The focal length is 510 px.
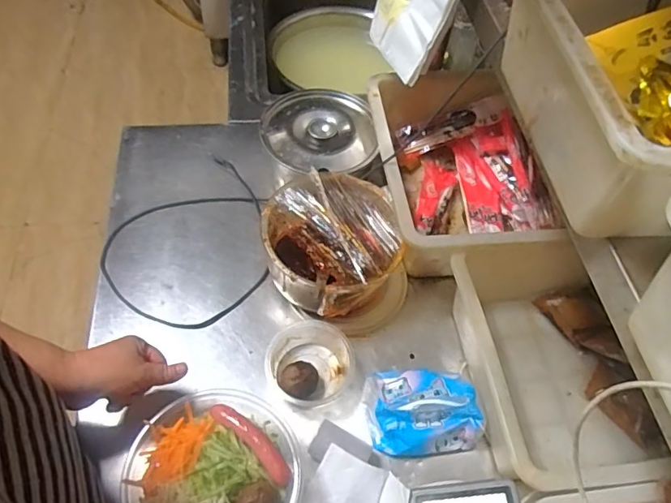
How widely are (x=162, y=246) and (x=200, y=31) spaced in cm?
202.6

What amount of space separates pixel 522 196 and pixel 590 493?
431 millimetres

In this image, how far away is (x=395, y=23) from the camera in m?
0.700

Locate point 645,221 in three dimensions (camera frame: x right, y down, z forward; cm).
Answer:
(23.5, -2.2, 38.8)

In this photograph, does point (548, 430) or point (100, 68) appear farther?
point (100, 68)

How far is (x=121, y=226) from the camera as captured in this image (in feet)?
2.438

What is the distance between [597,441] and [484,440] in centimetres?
13.8

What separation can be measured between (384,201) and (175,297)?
306 mm

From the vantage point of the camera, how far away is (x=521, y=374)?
0.649m

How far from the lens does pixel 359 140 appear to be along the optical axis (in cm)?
75.8

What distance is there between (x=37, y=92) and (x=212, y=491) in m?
2.477

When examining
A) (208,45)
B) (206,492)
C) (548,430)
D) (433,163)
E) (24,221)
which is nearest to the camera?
(206,492)

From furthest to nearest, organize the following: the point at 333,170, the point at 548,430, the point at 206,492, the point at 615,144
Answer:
the point at 333,170, the point at 548,430, the point at 206,492, the point at 615,144

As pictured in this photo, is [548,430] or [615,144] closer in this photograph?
[615,144]

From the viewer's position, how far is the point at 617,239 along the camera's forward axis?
15.99 inches

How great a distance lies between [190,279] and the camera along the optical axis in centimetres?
70.1

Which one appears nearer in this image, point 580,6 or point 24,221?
point 580,6

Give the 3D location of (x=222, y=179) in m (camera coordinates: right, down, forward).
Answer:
(-0.178, -0.113, 0.807)

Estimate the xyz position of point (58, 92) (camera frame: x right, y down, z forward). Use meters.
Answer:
(-1.290, -0.741, 2.373)

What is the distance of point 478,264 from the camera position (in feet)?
2.209

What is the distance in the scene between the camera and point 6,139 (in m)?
2.173

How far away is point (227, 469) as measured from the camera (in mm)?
491

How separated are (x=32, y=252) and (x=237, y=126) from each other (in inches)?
46.86
